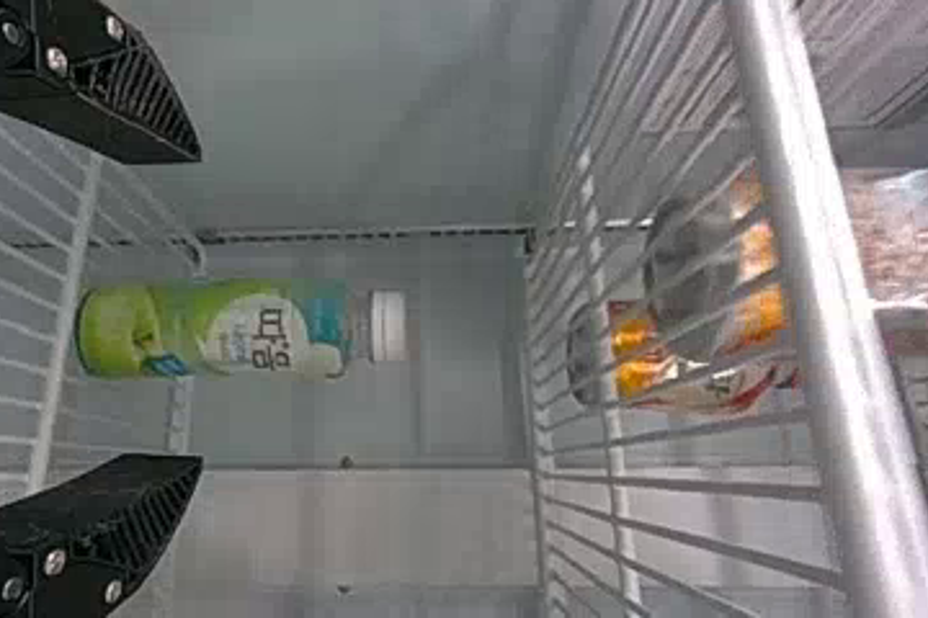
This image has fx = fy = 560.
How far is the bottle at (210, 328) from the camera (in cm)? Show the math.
Real span ≈ 17.3 cm
Opposite edges: (78, 328), (403, 328)
Span in the image = 403 - 78 = 325 px
Depth = focal length × real span / span in the image = 560 × 17.3 / 325 = 29.8 cm
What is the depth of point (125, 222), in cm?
38.3
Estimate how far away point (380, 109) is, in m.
0.312
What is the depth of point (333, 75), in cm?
28.5
